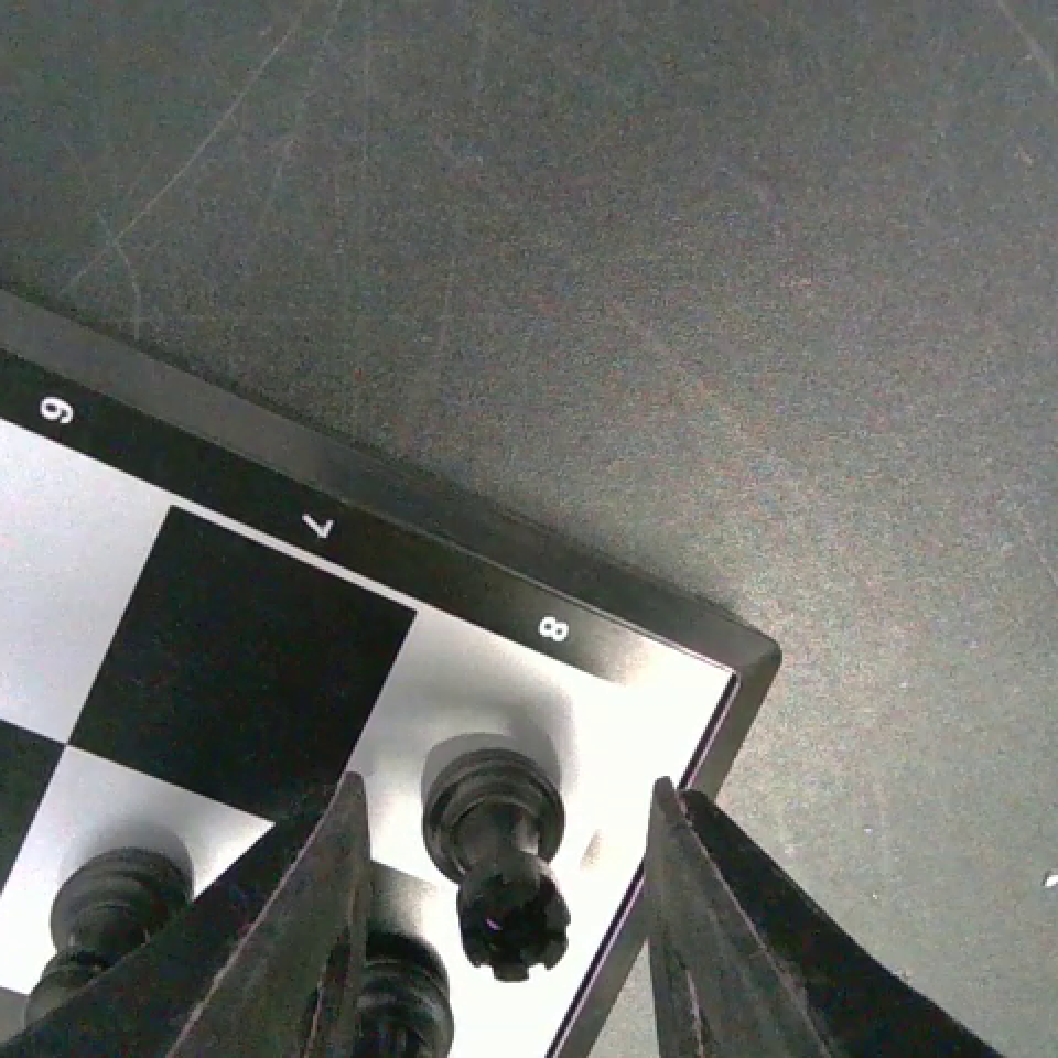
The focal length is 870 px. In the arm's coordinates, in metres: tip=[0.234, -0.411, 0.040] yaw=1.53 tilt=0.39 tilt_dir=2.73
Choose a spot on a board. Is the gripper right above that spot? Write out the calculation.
Board: at (62, 596)
Going straight down, the gripper lands at: (511, 832)
Offset right in the picture ≈ -0.051 m
Offset up in the picture ≈ 0.026 m
Picture right, in the arm's axes = (cos(yaw), sin(yaw)) = (cos(1.53), sin(1.53)) = (0.041, 0.999)
Picture up, in the arm's axes = (-sin(yaw), cos(yaw)) = (-0.999, 0.041)
Move = offset right × picture right + offset up × picture up = -0.051 × (0.041, 0.999) + 0.026 × (-0.999, 0.041) = (-0.028, -0.050) m
Goal = tip + move = (0.234, -0.411) + (-0.028, -0.050) = (0.206, -0.461) m
Distance to move = √((-0.028)² + (-0.050)²) = 0.057 m
Lined up (within 0.02 m)? 0.057 ≥ 0.02, so no
